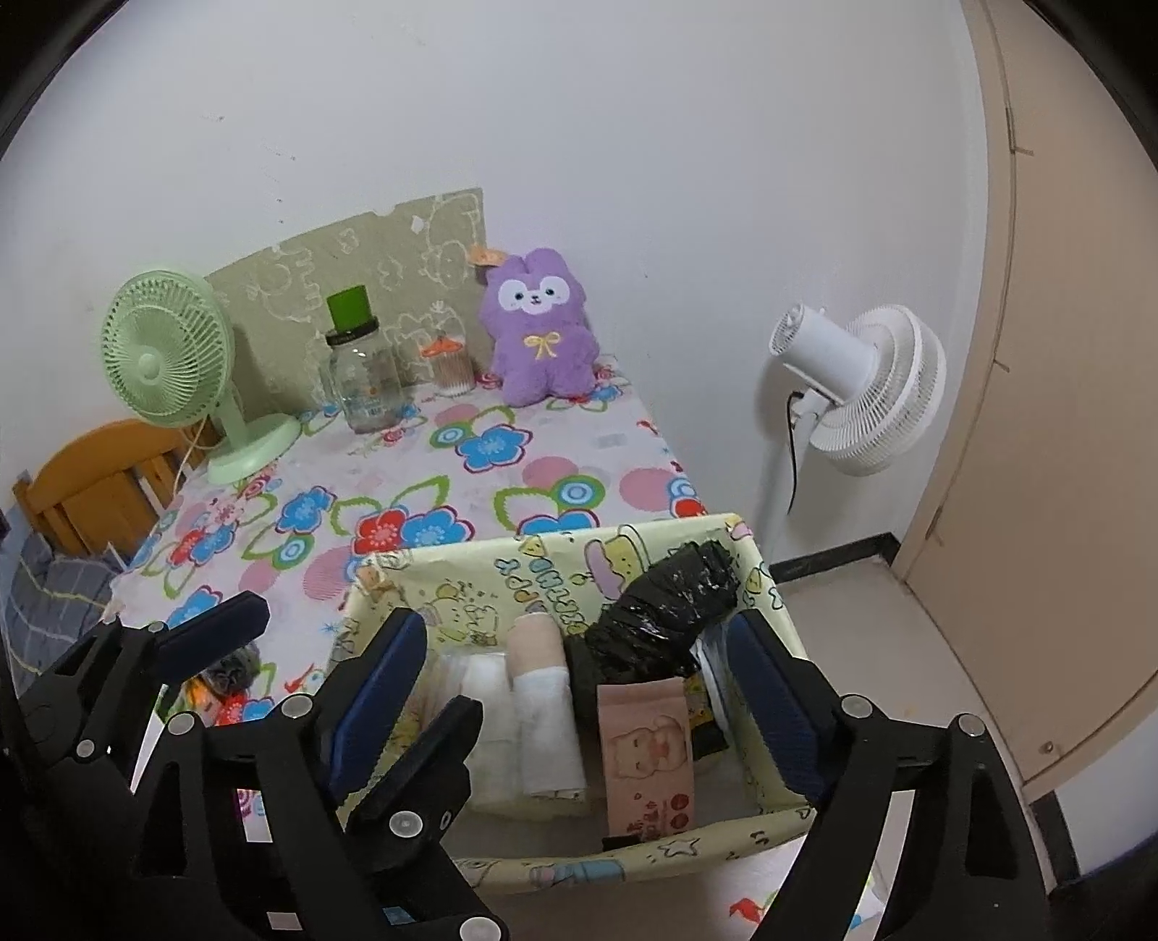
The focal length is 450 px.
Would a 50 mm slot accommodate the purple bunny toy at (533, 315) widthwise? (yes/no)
No
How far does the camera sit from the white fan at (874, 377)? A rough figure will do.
About 53 cm
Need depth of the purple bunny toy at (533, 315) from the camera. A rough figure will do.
About 52 cm
